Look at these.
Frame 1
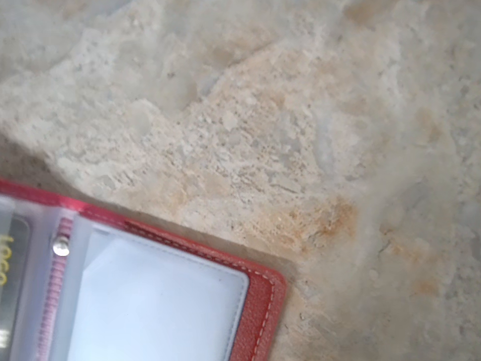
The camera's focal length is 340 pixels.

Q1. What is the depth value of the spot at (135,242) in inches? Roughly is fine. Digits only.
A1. 5

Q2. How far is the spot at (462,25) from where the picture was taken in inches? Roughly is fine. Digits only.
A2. 4

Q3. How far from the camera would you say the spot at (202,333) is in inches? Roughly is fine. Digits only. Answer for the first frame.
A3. 4

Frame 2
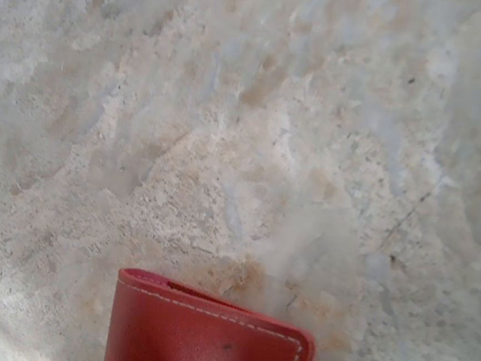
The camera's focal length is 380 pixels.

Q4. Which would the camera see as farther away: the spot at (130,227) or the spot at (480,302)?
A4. spot at (130,227)

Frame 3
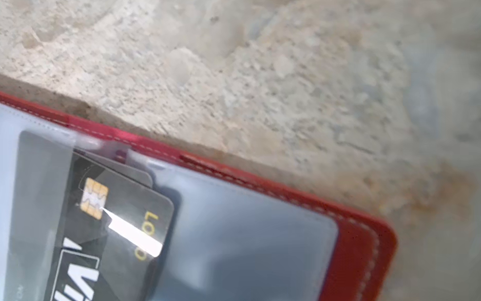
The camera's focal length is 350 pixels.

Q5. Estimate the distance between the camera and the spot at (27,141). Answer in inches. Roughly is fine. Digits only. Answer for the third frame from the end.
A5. 5

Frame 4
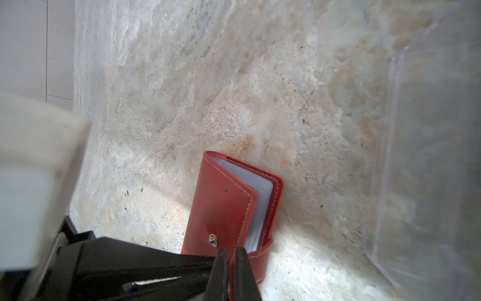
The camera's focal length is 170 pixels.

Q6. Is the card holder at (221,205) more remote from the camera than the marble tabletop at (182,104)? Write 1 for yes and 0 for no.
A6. 0

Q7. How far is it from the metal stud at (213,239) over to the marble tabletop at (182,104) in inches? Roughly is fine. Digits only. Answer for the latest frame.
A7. 5

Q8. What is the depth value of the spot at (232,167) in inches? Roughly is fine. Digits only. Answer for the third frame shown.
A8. 4

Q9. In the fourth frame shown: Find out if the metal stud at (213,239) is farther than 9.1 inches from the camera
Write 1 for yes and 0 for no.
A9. 0

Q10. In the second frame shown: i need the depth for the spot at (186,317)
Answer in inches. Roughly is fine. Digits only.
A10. 5

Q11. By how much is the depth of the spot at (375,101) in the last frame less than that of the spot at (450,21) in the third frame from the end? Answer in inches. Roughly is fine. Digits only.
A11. 1

